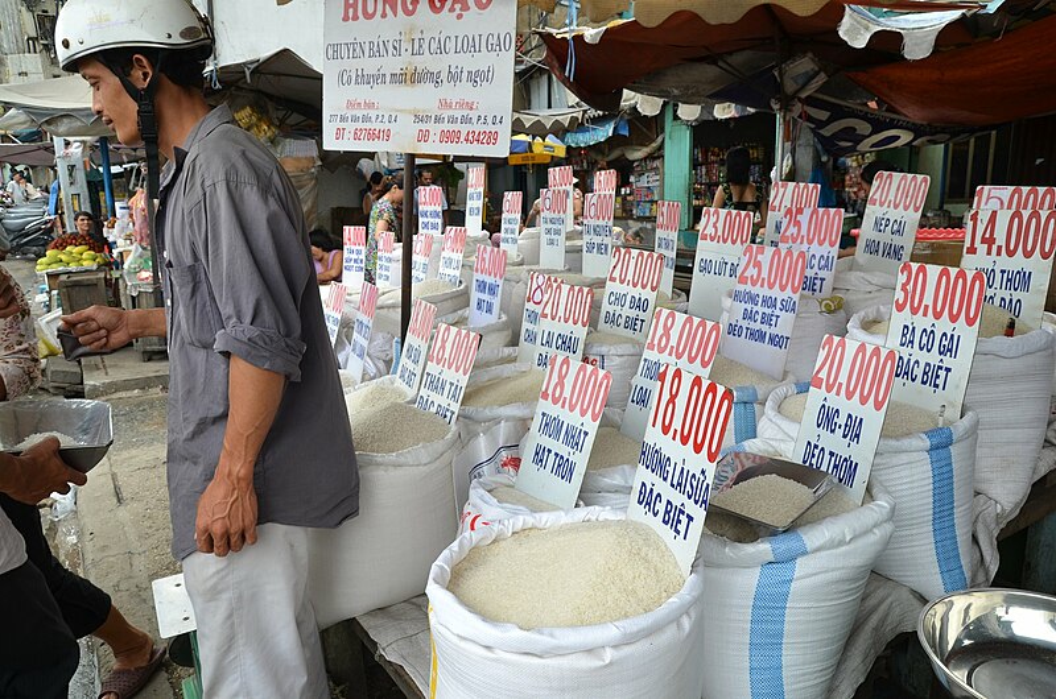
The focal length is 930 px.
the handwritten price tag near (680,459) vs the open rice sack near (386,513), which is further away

The open rice sack

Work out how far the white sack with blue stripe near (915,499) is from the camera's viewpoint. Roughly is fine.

170 cm

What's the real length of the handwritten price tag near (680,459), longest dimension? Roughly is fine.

31 cm

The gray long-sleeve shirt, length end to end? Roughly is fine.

74 cm

